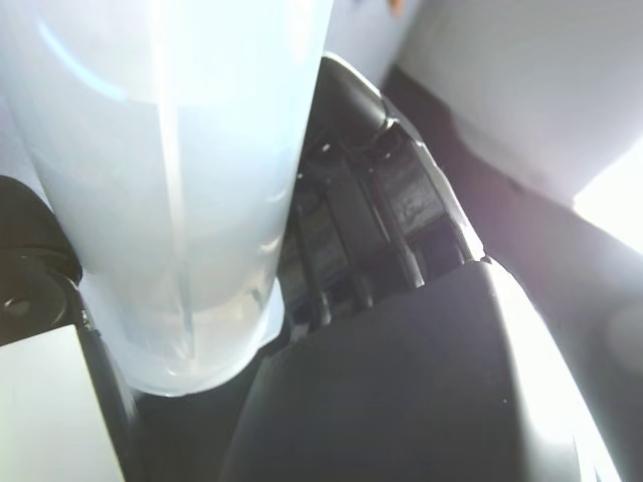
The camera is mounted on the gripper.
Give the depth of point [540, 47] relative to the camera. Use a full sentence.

The range from the camera to point [540, 47] is 14.8 in.

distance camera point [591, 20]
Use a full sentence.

The distance from the camera to point [591, 20] is 13.7 in.

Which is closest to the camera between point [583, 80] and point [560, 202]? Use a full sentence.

Looking at point [583, 80] and point [560, 202], what sits nearer the lens is point [583, 80].

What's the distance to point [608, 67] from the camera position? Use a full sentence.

Relative to the camera, point [608, 67] sits at a depth of 14.5 in.

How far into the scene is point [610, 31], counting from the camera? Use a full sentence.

The camera is separated from point [610, 31] by 13.7 in.

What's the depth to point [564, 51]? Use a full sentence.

By my estimate, point [564, 51] is 14.6 in from the camera.

